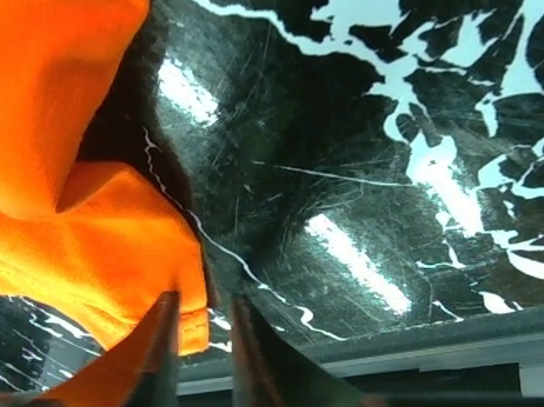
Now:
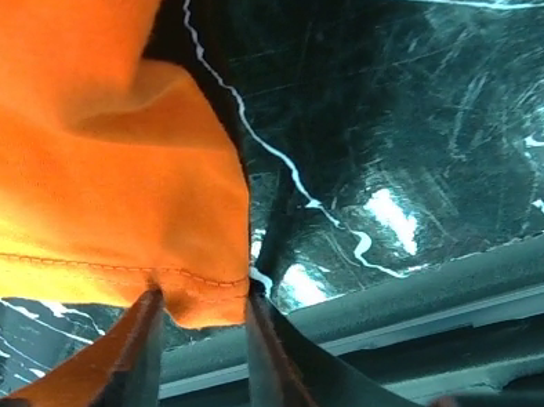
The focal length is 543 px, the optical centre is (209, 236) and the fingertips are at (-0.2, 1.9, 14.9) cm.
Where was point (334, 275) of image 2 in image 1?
[288, 333]
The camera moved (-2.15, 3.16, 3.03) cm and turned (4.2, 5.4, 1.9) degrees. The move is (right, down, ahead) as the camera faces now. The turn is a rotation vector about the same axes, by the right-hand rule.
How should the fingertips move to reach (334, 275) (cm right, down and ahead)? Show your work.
In image 1: (288, 333)
Lens distortion: small
Corrected for the turn = (288, 333) rotated by (-4.2, -5.4, -1.9) degrees = (241, 372)
Parallax in y = 372 - 275 = 97 px
Pixels from centre = 372 - 236 = 136 px
Depth = (focal length * move down - pixels from centre * move ahead) / parallax = (543 * 3.16 - 136 * 3.03) / 97 = (1715.88 - 412.08) / 97 = 1303.8 / 97 = 13.4 cm
Right of the camera = (x - centre x) * depth / focal length = (334 - 209) * 13.4 / 543 = 3.1 cm
Down from the camera = (y - centre y) * depth / focal length = (275 - 236) * 13.4 / 543 = 1.0 cm
From the fingertips = (right, down, depth) - fingertips = (3.1, 1.0, 13.4) - (-0.2, 1.9, 14.9) = (3.3, -0.9, -1.5) cm
Between the fingers? maybe
